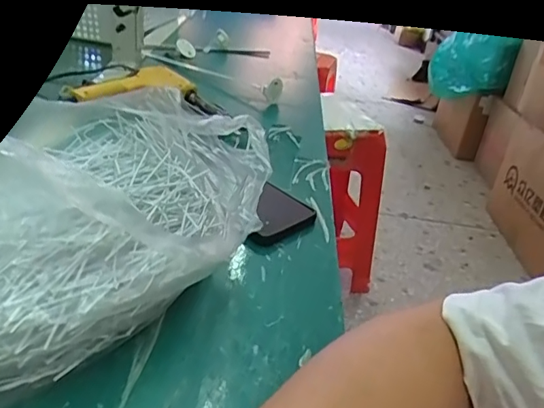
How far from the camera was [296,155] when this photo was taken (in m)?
0.625

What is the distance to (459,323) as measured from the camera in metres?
0.284

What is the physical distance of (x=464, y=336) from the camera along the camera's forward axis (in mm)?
277

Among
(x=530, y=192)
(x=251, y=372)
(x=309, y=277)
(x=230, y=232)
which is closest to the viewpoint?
(x=251, y=372)

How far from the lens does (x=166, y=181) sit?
1.218ft

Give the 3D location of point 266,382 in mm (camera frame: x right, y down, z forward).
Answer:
(-3, 112, 322)

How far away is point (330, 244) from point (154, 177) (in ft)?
0.563

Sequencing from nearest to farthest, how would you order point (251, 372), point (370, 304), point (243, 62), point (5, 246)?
point (5, 246) < point (251, 372) < point (243, 62) < point (370, 304)

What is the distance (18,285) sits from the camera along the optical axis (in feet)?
0.897

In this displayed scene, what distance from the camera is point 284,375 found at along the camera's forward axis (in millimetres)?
329

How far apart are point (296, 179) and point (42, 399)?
0.352 metres

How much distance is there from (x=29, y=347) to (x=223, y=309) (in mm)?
135

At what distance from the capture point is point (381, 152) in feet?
4.558

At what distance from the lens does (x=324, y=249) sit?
1.500 feet

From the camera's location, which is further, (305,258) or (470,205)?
(470,205)

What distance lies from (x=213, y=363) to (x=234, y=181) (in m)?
0.148

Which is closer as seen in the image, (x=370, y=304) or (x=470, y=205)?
(x=370, y=304)

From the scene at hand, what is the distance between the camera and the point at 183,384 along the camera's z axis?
0.310m

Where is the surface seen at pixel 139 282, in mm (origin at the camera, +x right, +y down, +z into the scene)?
(-79, 46, 302)

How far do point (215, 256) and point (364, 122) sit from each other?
1231 mm

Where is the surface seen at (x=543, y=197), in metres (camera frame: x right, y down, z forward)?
(1.001, -0.024, 1.885)

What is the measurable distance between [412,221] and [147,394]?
6.284ft

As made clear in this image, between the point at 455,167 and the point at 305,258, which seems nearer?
the point at 305,258
